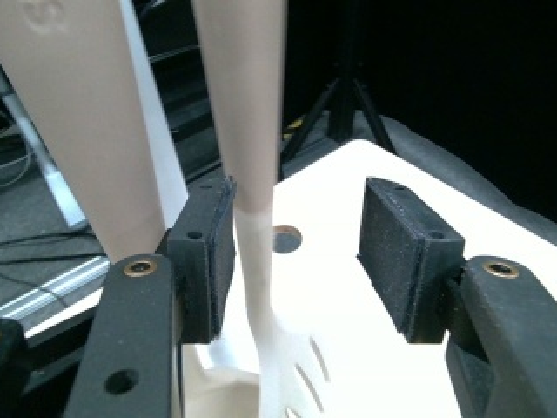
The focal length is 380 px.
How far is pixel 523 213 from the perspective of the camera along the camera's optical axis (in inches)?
53.99

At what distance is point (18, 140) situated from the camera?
174.9 cm

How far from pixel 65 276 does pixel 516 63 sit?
5.143ft

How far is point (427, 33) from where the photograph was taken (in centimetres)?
131.7

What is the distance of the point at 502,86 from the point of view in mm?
1204

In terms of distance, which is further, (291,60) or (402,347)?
(291,60)

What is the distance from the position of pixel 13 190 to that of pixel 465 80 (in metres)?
1.781

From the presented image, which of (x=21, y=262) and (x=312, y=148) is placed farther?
(x=312, y=148)

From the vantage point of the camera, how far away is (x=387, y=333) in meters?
0.406

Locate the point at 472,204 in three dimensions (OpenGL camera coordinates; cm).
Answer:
(27.6, 0.6, -53.9)

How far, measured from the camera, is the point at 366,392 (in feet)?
1.194

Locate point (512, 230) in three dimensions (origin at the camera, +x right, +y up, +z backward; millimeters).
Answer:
(311, -29, -504)

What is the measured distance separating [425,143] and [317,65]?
59.8cm

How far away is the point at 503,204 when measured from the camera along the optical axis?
140.8cm

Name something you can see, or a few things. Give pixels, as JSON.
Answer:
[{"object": "handle", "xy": [248, 105]}]

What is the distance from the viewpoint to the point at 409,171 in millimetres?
592

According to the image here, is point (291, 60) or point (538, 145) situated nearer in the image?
point (538, 145)

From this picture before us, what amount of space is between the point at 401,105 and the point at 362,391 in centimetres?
142.1
